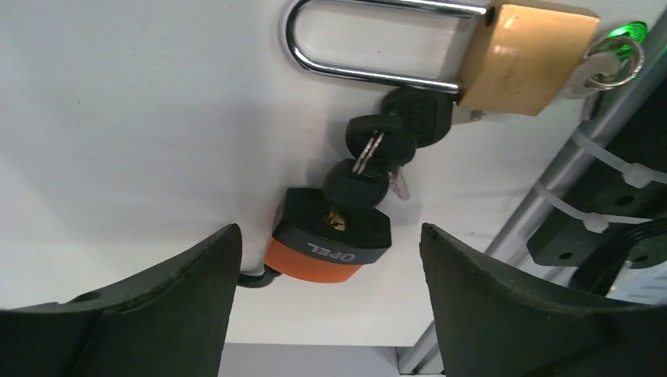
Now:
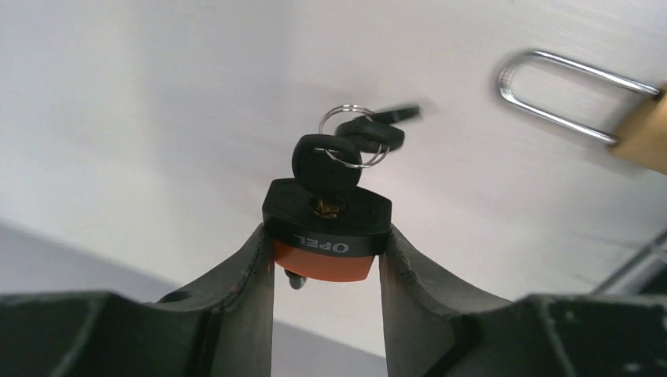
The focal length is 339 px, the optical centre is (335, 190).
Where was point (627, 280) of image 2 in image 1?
[519, 226]
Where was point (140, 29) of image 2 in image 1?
out of view
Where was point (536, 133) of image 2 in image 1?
[366, 94]
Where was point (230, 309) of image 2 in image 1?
on the gripper
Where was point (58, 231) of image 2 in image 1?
out of view
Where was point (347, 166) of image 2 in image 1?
moved
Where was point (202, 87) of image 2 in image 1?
out of view
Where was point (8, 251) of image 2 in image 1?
out of view
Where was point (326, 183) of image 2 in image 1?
moved
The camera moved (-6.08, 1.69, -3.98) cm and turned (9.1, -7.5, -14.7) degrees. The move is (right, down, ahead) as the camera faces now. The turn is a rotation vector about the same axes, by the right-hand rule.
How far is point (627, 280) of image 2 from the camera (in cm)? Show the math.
Match in image 1: (519, 226)
Lens distortion: small
Without the rotation = (519, 226) rotated by (-9.1, 7.5, 14.7) degrees = (566, 345)
Shift in y = 345 - 280 = 65 px
Pixels from centre = 345 - 190 = 155 px
Depth = (focal length × move down - pixels from centre × move ahead) / shift = (339 × 1.69 - 155 × (-3.98)) / 65 = (572.91 - (-616.9)) / 65 = 1189.81 / 65 = 18.3 cm
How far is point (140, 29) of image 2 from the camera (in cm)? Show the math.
Match in image 1: out of view, so can't triangulate
Estimated depth ≈ 17.1 cm
